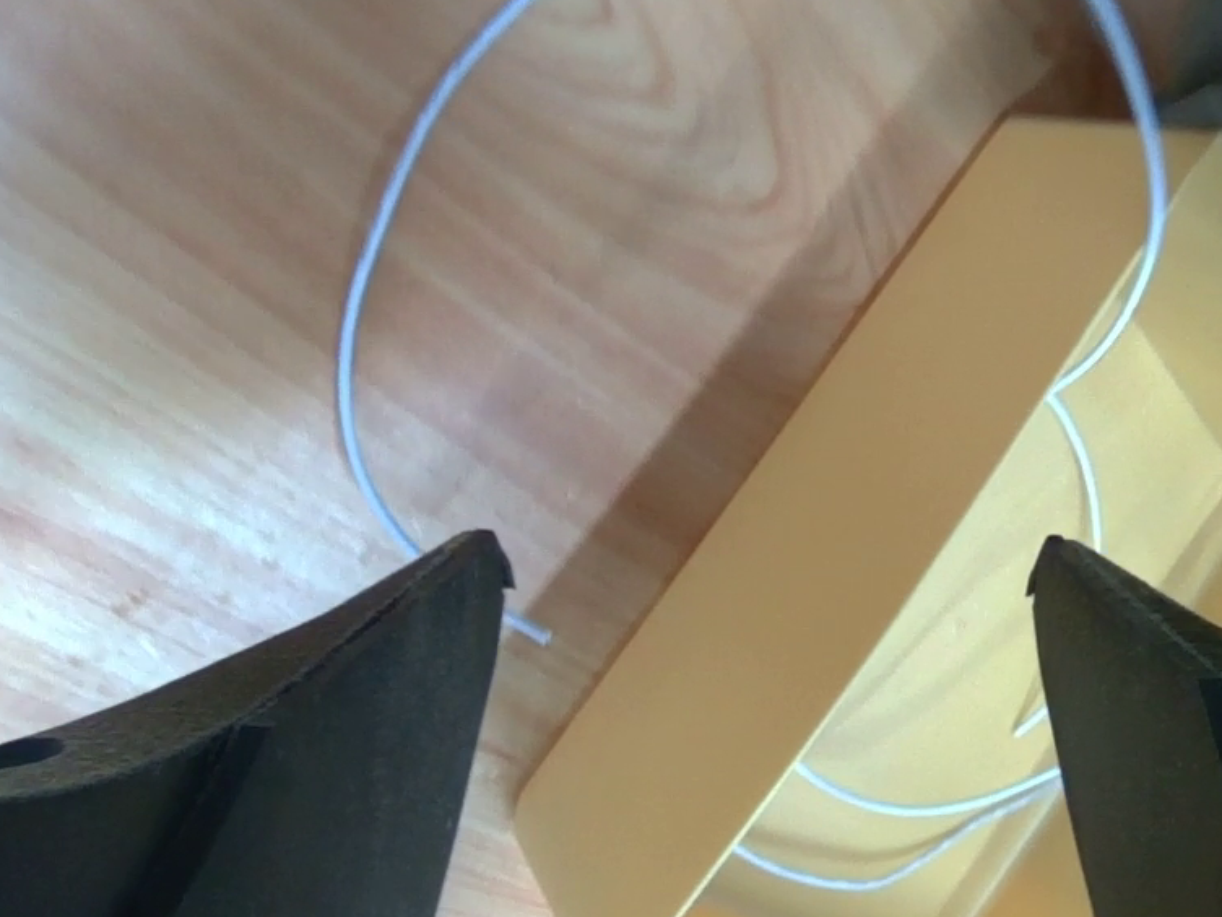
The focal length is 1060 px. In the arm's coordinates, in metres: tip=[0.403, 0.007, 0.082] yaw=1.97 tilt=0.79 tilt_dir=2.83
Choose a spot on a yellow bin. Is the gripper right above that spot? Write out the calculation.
Yellow bin: pixel (866, 547)
Spot straight below the gripper: (565, 436)
Gap right in the image ≈ 0.041 m
Gap up in the image ≈ -0.016 m
Image right, in the arm's axes = (cos(yaw), sin(yaw)) = (cos(1.97), sin(1.97)) = (-0.389, 0.921)
Image up, in the arm's axes = (-sin(yaw), cos(yaw)) = (-0.921, -0.389)
Move = gap right · image right + gap up · image up = 0.041 · (-0.389, 0.921) + (-0.016) · (-0.921, -0.389) = (-0.001, 0.044) m
Target = tip + move = (0.403, 0.007) + (-0.001, 0.044) = (0.402, 0.051) m
Distance to move = √((-0.001)² + 0.044²) = 0.044 m
Lined up (within 0.02 m)? 0.044 ≥ 0.02, so no
